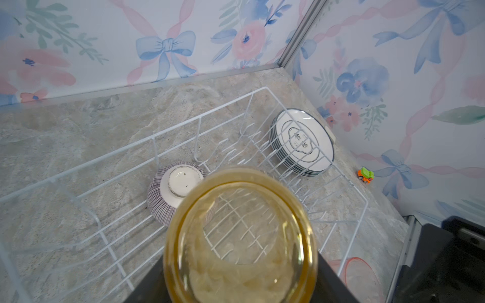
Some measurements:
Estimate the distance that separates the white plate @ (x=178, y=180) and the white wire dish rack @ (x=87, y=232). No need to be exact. 157 millimetres.
